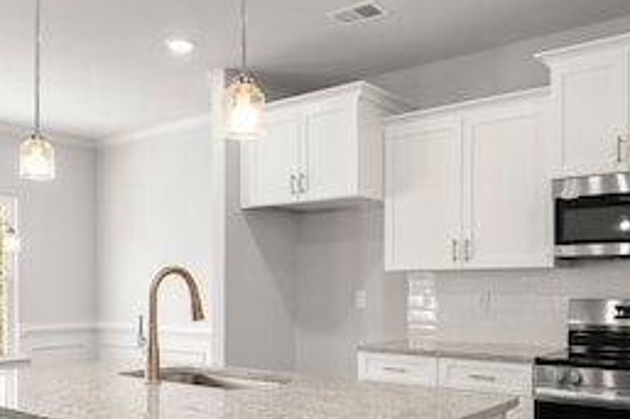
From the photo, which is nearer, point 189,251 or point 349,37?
point 349,37

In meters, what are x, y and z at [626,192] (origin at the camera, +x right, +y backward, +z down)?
(1.52, -3.36, -0.07)

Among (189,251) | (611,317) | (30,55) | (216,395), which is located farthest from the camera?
(189,251)

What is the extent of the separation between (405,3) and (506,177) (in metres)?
1.09

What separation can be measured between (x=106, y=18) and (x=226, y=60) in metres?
0.92

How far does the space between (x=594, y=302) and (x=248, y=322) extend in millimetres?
2177

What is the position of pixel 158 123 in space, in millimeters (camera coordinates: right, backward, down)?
(-1426, -6216, -756)

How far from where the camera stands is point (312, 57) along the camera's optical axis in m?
4.47

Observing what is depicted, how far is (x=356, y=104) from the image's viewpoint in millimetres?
4144

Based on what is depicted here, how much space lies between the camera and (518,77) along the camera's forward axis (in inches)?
166

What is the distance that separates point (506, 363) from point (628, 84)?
4.93 feet

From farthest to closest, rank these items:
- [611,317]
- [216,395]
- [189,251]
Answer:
[189,251]
[611,317]
[216,395]

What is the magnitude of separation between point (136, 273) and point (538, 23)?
4195 mm

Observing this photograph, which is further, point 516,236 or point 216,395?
point 516,236

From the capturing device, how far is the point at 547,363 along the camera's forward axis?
10.8 ft

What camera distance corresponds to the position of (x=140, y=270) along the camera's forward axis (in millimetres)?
6347

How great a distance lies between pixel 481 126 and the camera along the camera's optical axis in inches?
155

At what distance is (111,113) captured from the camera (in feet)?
19.3

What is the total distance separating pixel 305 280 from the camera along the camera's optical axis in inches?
197

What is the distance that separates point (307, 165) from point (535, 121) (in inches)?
54.8

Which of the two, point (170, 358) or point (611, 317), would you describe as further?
point (170, 358)

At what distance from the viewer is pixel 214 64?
15.2 ft

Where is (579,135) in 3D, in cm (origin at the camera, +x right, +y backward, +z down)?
(134, -351, -36)
